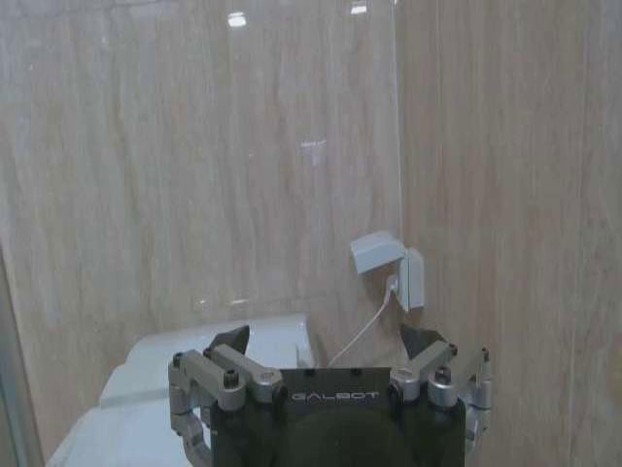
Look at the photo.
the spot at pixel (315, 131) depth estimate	815 mm.
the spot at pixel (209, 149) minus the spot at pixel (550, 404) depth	439 mm.
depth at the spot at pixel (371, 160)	832 mm.
